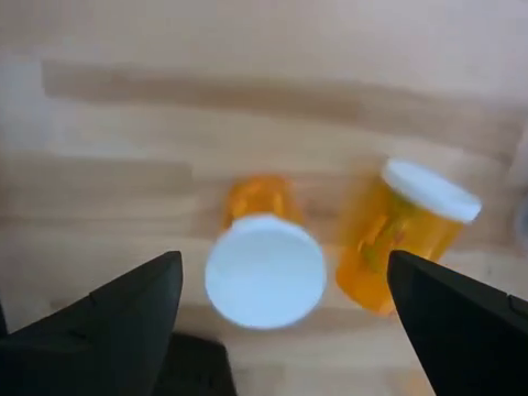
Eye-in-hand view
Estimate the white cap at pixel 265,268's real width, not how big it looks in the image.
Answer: About 0.045 m.
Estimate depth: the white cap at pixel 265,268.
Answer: About 0.133 m.
